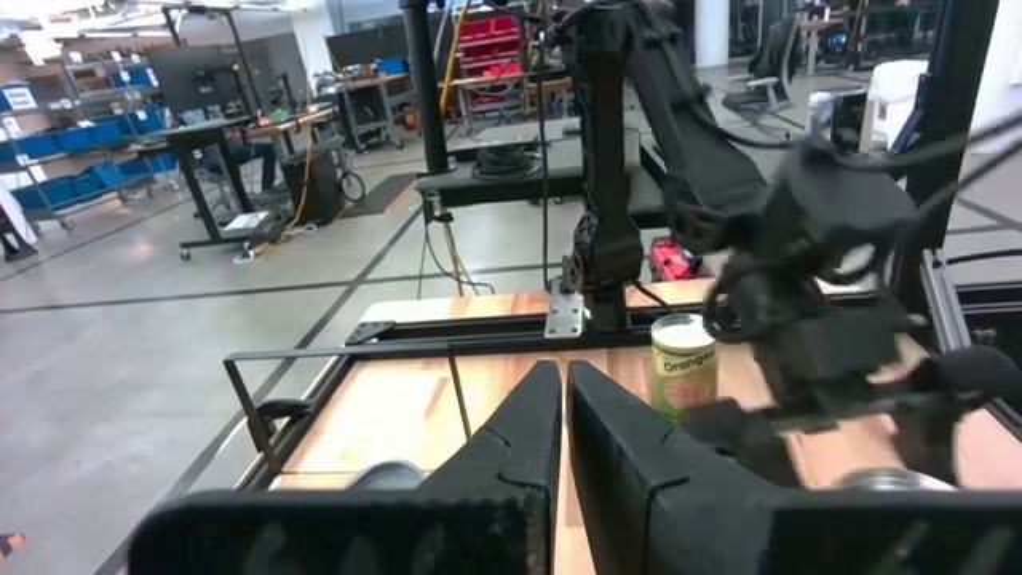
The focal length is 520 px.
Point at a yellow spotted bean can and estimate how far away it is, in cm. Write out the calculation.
Position in the image: (682, 380)
Endpoints: (653, 367), (716, 367)
Size in pixels = 716 − 653 = 63 px
Actual size ≈ 6.0 cm
Distance = focal length × actual size / size in pixels = 520 × 6.0 / 63 = 49.5 cm
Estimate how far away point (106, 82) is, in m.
4.511
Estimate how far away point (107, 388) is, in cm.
243.0
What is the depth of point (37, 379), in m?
2.603
